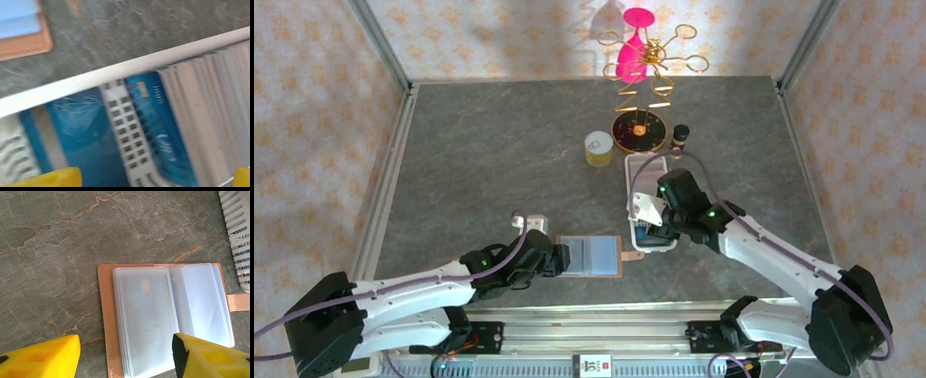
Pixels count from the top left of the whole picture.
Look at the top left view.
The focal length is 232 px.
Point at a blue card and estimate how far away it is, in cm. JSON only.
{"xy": [156, 124], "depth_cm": 15.8}
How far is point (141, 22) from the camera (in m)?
0.19
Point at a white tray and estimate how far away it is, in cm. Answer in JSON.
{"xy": [161, 60], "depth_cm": 15.0}
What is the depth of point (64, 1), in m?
0.16
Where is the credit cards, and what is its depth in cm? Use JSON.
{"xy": [244, 105], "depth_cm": 15.9}
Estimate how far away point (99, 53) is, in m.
0.17
